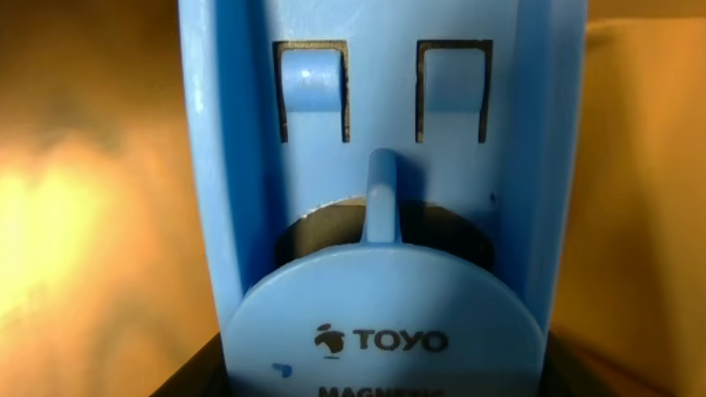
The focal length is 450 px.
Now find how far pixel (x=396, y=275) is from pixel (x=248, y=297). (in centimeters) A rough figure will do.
Best guess: 2 cm.

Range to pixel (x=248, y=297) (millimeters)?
Estimated at 69 mm.

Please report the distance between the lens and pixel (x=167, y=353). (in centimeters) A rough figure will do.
That's 26 cm.

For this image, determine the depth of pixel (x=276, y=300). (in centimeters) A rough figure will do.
The depth is 7 cm.

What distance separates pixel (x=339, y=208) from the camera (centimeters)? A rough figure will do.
Close to 8 cm.

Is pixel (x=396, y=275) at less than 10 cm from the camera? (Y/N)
Y.

